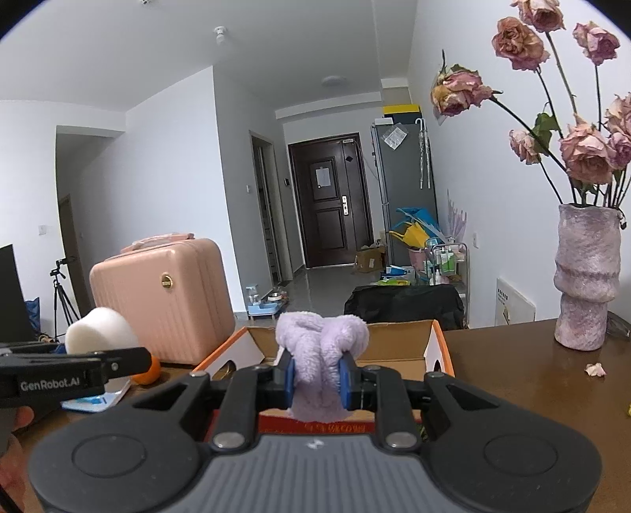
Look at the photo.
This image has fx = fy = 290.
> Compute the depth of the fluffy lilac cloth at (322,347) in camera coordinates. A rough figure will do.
13 cm
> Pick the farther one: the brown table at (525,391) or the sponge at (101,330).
the brown table
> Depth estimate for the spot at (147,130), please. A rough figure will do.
257 cm
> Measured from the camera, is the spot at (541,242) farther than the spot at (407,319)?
no
